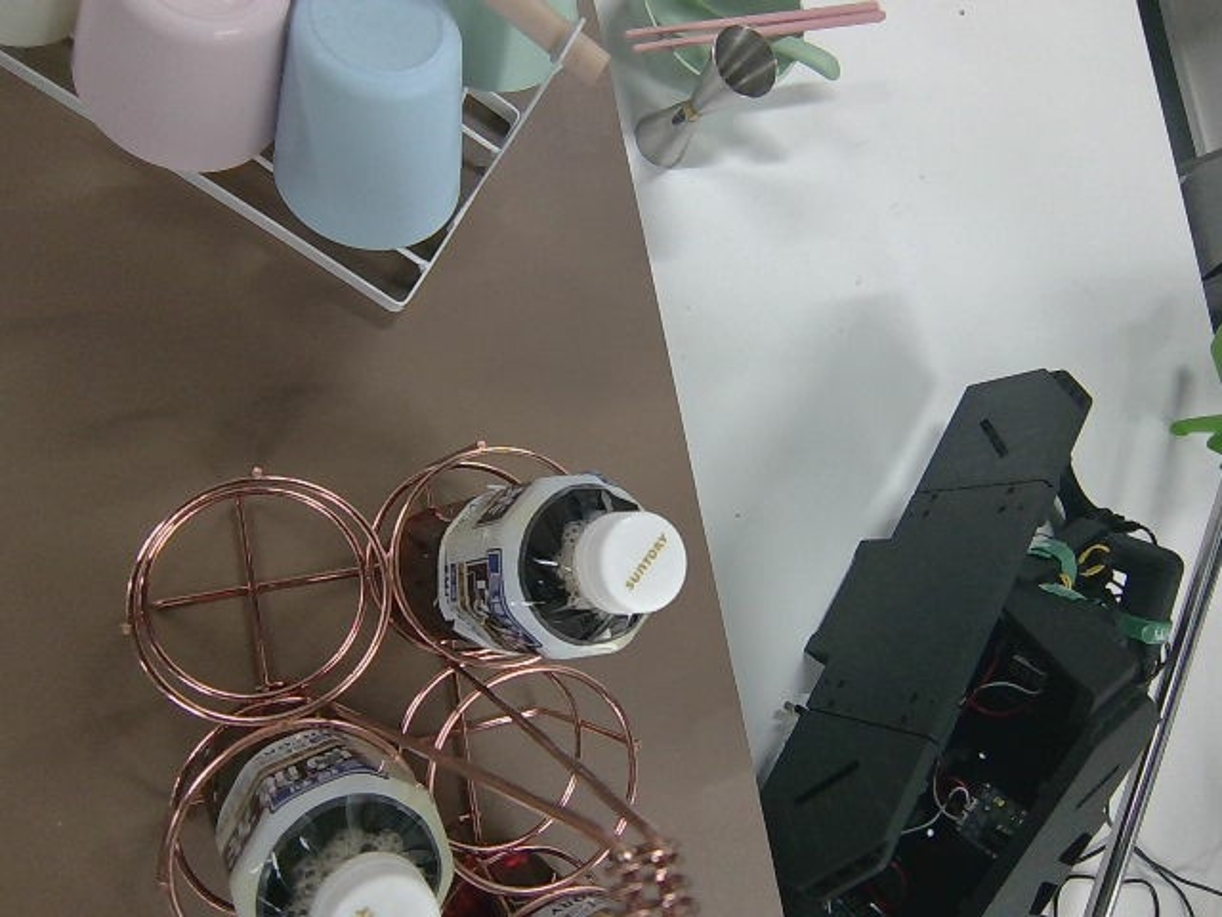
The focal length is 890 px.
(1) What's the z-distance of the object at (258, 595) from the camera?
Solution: The object at (258, 595) sits about 41.6cm away.
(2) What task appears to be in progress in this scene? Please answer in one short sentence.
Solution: The robot appears to be handling drinkware and beverages on a table, although the exact step is not clear.
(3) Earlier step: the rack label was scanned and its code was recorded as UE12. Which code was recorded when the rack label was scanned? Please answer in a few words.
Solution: The code UE12
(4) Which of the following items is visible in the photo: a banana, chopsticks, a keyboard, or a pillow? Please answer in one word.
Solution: Chopsticks
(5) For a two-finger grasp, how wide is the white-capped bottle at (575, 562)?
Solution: About 6.0cm.
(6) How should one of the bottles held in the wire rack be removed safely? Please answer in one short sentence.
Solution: Grip the bottle firmly and lift it along the axis of its ring so that it does not catch on the wire.
